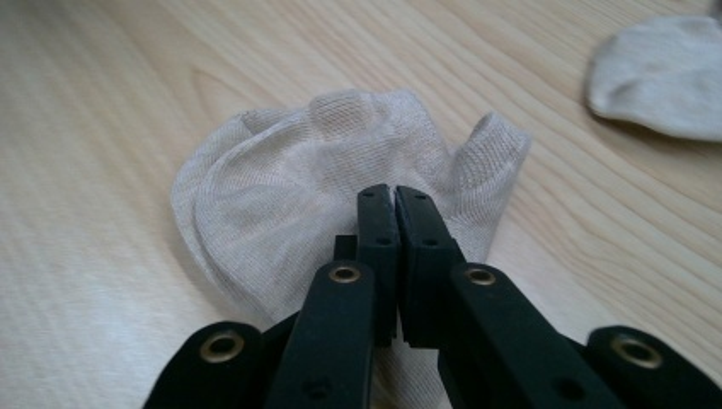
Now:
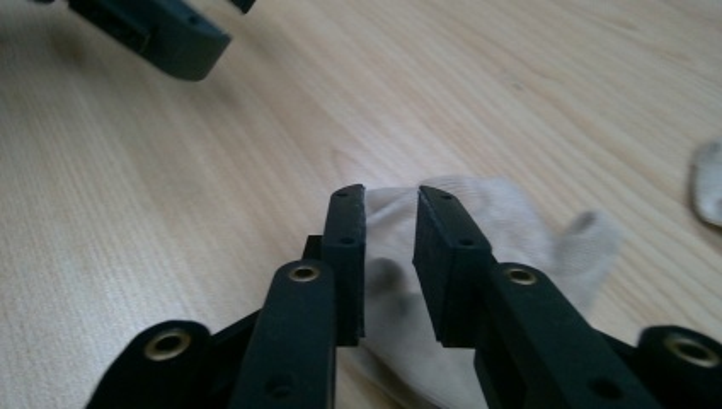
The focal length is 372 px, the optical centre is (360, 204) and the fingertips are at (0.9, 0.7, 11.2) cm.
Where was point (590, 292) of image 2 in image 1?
[486, 207]
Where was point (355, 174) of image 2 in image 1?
[217, 94]
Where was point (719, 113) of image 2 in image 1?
[624, 8]
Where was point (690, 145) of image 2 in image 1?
[591, 43]
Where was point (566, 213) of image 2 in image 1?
[452, 118]
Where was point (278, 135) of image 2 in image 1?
[131, 58]
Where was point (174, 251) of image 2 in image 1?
out of view
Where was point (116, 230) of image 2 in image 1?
out of view
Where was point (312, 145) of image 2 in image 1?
[170, 66]
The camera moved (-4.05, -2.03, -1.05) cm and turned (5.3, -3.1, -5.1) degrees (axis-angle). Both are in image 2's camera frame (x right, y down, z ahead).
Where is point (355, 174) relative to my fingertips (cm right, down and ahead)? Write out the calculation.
Same point in image 1: (217, 94)
Lens distortion: small
Without the rotation = (217, 94) rotated by (-5.3, 3.1, 5.1) degrees = (251, 121)
Disparity in x = 251 - 355 = -104 px
Pixels from centre = 251 - 360 = -109 px
Depth = (focal length * move right - pixels from centre * move ahead) / disparity = (372 * (-4.05) - (-109) * (-1.05)) / (-104) = (-1506.6 - 114.45) / (-104) = -1621.05 / (-104) = 15.6 cm
Right of the camera = (x - centre x) * depth / focal length = (355 - 360) * 15.6 / 372 = -0.2 cm
Down from the camera = (y - centre y) * depth / focal length = (174 - 204) * 15.6 / 372 = -1.3 cm
From the fingertips = (right, down, depth) - fingertips = (-0.2, -1.3, 15.6) - (0.9, 0.7, 11.2) = (-1.1, -2.0, 4.4) cm
Between the fingers? no
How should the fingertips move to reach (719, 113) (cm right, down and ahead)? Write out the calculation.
Same point in image 1: (624, 8)
Lens distortion: small
Without the rotation = (624, 8) rotated by (-5.3, 3.1, 5.1) degrees = (659, 68)
Disparity in x = 659 - 719 = -60 px
Pixels from centre = 659 - 360 = 299 px
Depth = (focal length * move right - pixels from centre * move ahead) / disparity = (372 * (-4.05) - 299 * (-1.05)) / (-60) = (-1506.6 - (-313.95)) / (-60) = -1192.65 / (-60) = 19.9 cm
Right of the camera ~ 19.4 cm
Down from the camera ~ -4.9 cm
From the fingertips = (right, down, depth) - fingertips = (19.4, -4.9, 19.9) - (0.9, 0.7, 11.2) = (18.5, -5.6, 8.7) cm
Between the fingers? no
